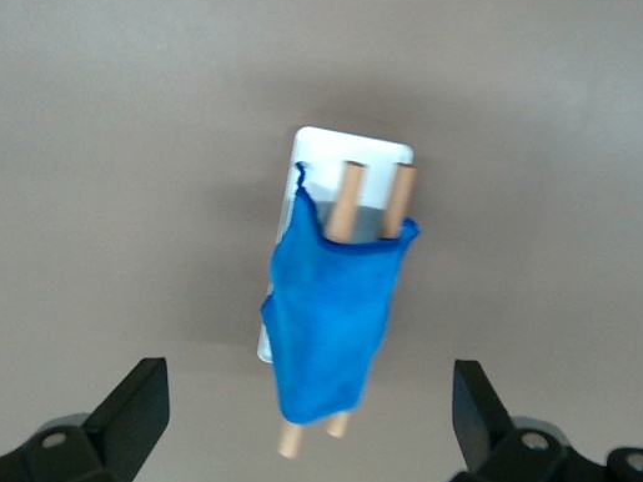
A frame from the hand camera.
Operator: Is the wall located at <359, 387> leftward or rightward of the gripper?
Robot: No wall in view, so I can't say.
